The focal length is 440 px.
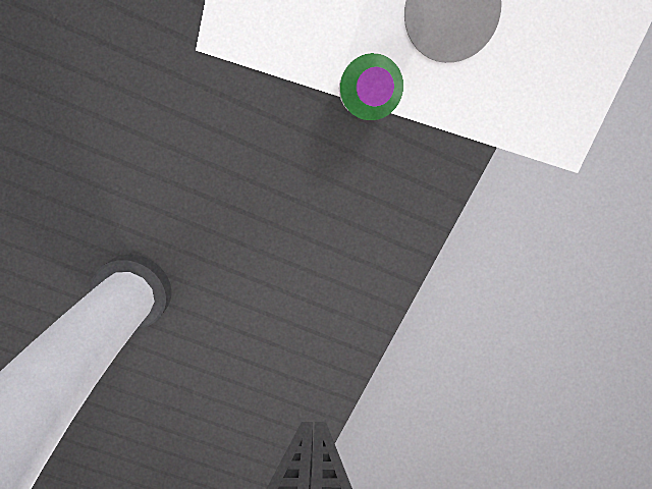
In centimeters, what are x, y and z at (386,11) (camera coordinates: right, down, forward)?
(6.1, -23.3, 44.5)

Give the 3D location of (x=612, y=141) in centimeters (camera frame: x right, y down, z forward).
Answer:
(71.2, -25.7, 110.3)

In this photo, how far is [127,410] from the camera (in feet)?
1.99

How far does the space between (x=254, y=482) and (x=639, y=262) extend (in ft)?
3.75

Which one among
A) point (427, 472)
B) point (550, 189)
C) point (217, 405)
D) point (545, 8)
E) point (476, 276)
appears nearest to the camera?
point (545, 8)

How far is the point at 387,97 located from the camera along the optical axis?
14.17 inches

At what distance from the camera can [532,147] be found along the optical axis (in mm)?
485

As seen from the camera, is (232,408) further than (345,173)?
Yes

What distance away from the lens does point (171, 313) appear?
0.56m

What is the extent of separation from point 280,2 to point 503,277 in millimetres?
1002

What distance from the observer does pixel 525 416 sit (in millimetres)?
1369

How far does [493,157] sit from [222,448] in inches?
35.73

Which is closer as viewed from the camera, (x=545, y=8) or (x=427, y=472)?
(x=545, y=8)

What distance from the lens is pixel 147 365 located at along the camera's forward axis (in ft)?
1.92

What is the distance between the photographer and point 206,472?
0.64 m

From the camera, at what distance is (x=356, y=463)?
1437 millimetres

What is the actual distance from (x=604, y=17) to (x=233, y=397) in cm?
61.1

